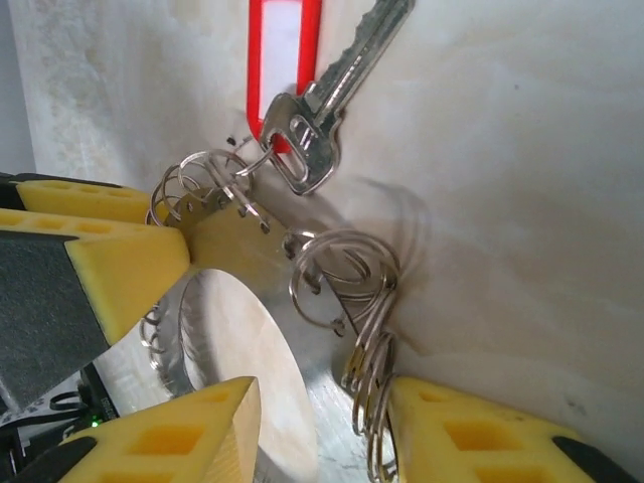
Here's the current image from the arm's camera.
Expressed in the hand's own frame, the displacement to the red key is ten millimetres left, seventy-nine millimetres up and forty-three millimetres forward.
